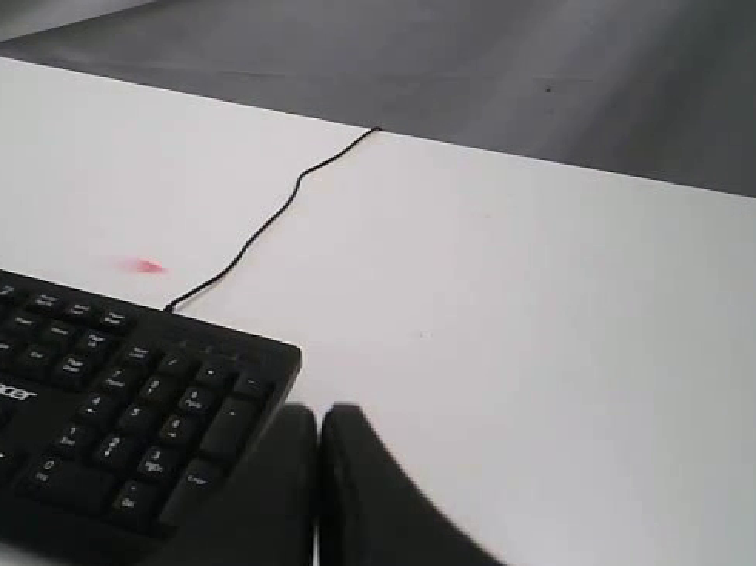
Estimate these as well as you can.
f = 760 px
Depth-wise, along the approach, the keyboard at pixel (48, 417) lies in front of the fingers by 197 millimeters.
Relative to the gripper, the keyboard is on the left.
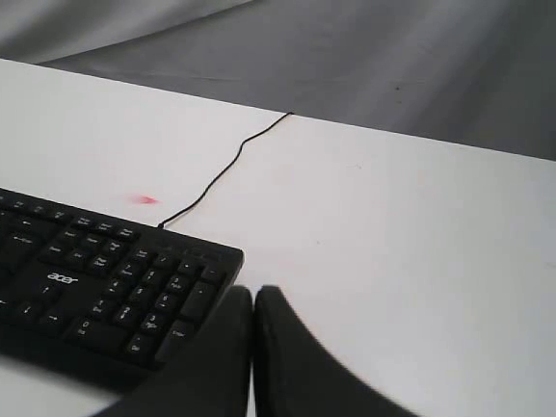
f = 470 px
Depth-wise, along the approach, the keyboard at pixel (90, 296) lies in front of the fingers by 196 millimeters.
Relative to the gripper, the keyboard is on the left.
